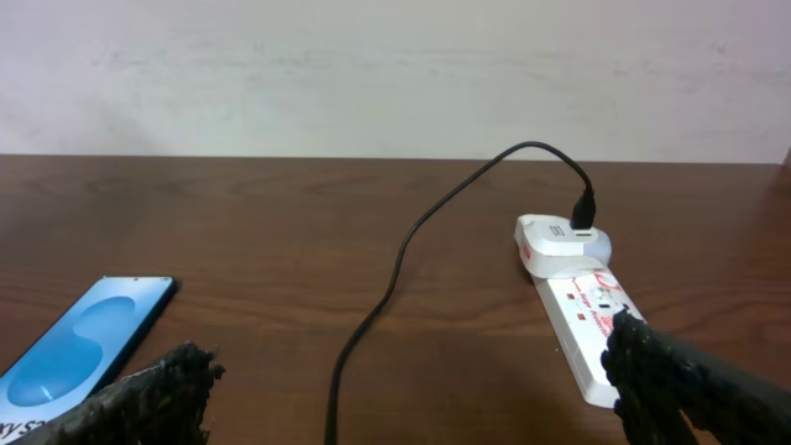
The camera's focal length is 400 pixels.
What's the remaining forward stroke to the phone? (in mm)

141 millimetres

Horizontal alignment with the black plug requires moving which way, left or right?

Right

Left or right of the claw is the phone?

Left

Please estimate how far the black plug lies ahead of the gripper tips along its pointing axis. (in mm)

236 millimetres

